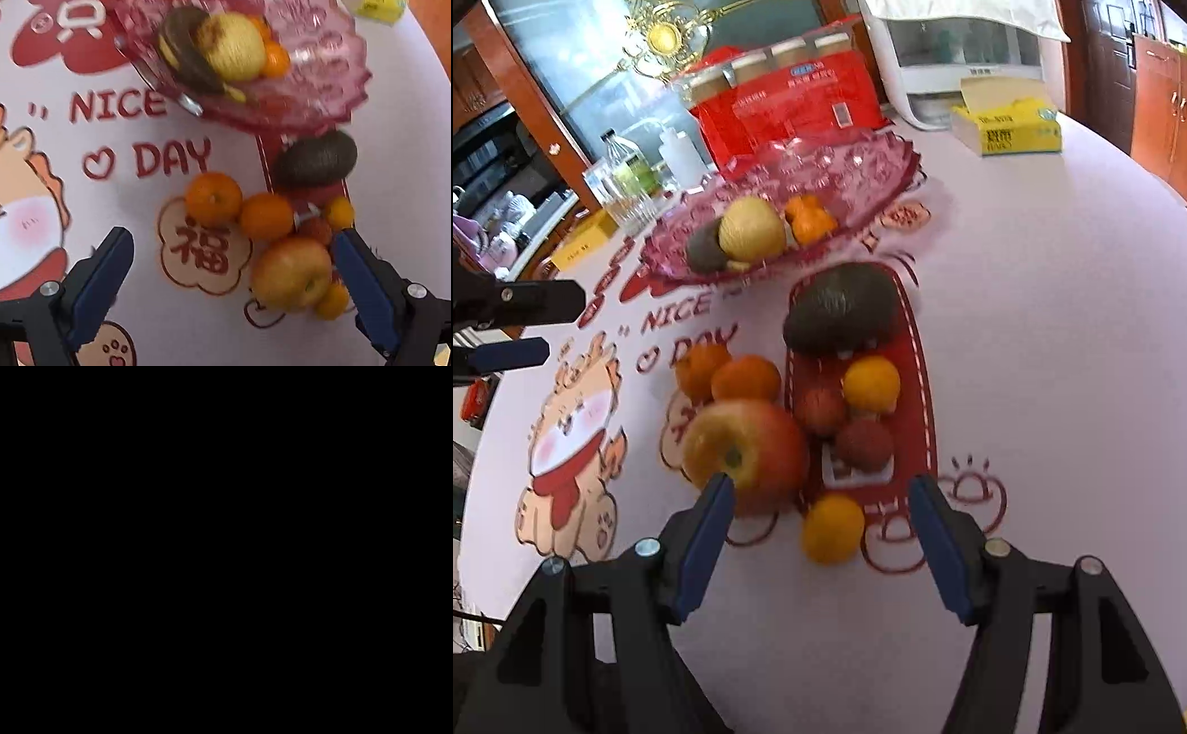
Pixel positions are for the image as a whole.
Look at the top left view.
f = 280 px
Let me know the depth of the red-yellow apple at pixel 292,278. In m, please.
About 0.189 m.
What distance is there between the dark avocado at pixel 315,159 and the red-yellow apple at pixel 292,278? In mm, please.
About 104 mm.
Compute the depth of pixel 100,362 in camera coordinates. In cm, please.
About 18.3 cm.
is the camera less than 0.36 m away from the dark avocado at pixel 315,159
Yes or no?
Yes.
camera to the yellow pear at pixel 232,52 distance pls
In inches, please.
About 8.6 in.
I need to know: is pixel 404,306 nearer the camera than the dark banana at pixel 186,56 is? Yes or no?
Yes.
